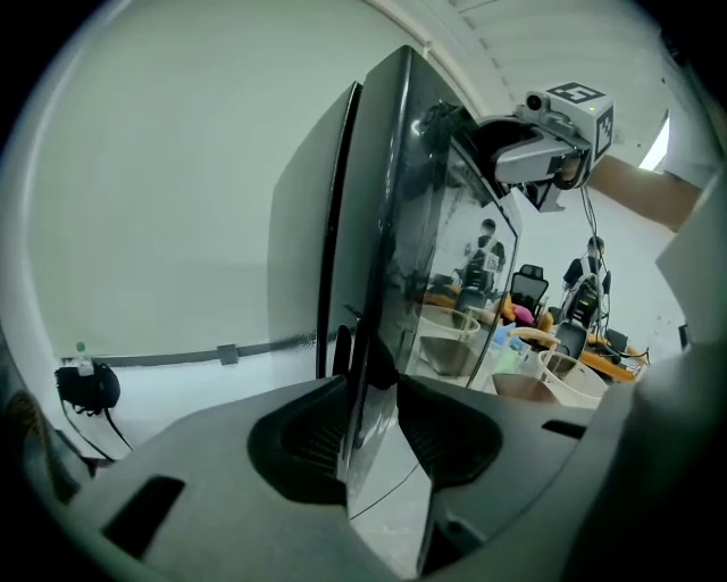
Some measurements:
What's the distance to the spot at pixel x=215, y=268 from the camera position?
49.7 cm.
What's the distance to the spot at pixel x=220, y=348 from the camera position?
58.1 cm.
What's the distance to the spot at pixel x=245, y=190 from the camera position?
47.0 cm.
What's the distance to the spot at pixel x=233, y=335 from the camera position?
61.0 cm.
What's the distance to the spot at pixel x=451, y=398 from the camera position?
6.1 cm.
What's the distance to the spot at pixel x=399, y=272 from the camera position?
8.5 cm.
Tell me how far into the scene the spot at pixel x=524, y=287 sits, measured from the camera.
181.2 cm.
